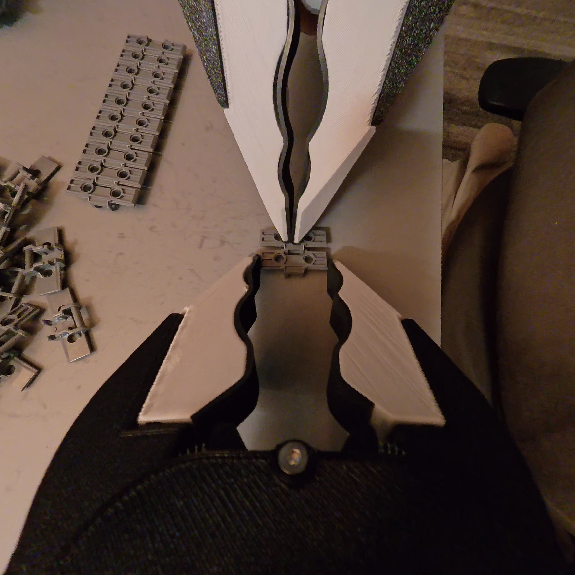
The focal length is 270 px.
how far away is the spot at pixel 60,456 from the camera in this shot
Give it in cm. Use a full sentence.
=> The range from the camera to the spot at pixel 60,456 is 5.5 cm.
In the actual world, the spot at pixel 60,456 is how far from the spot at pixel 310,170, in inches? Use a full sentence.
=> The straight-line distance between the spot at pixel 60,456 and the spot at pixel 310,170 is 4.6 in.
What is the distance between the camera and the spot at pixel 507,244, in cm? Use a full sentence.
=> Relative to the camera, the spot at pixel 507,244 sits at a depth of 16.0 cm.
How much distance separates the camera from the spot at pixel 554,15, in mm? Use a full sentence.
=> The camera is separated from the spot at pixel 554,15 by 1275 mm.
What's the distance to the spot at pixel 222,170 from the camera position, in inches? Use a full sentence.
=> The spot at pixel 222,170 is at a depth of 6.6 in.
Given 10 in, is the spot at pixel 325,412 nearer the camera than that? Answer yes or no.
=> Yes
